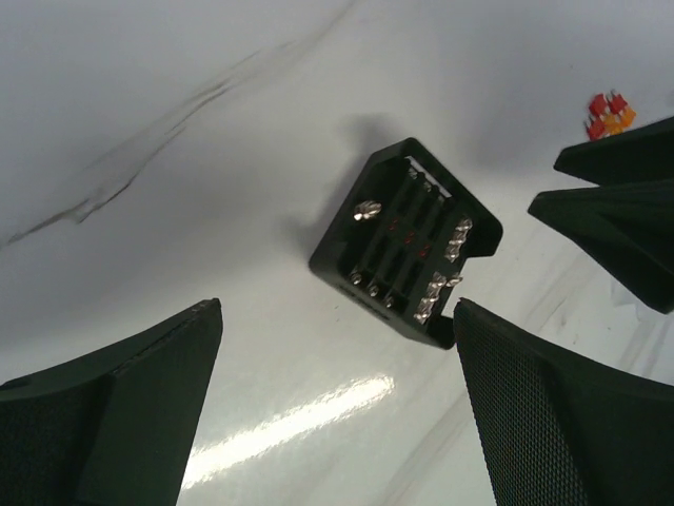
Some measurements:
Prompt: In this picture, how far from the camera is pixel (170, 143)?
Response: The camera is 7.4 in from pixel (170, 143).

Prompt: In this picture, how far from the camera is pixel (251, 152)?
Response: The camera is 8.1 in from pixel (251, 152).

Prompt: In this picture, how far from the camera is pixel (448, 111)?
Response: The camera is 10.5 in from pixel (448, 111).

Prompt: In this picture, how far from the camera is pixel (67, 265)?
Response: The camera is 6.7 in from pixel (67, 265).

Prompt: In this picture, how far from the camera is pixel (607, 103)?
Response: The camera is 14.0 in from pixel (607, 103).

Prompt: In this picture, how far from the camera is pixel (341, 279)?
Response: The camera is 8.1 in from pixel (341, 279).

